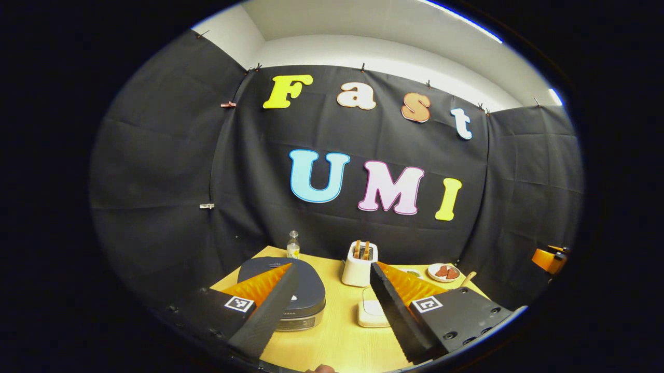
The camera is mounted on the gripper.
1. Am I right that the spot at <266, 303> is closer to the camera than the spot at <265, 181>, or not?
Yes
2. How far does the camera sit from the spot at <402, 244>? No need to be exact. Say it as you would aloud.
Thirty-three inches
3. If you measured straight from the spot at <266, 303> to the spot at <442, 209> with a ruler, what would you get? No need to be exact. Say it as you would aloud.
Forty inches
4. please estimate depth for the spot at <412, 247>
No need to be exact. Say it as you would aloud.
Thirty-three inches
5. Tell me the distance from the camera to the spot at <312, 81>. No need to be exact. Say it as you would aloud.
Thirty-four inches
6. From the camera, how far is the spot at <442, 209>? No need to be exact. Say it as you would aloud.
Thirty-two inches
7. What depth would a depth sensor at the camera report for the spot at <465, 125>? No need to be exact. Say it as you would aloud.
Thirty inches
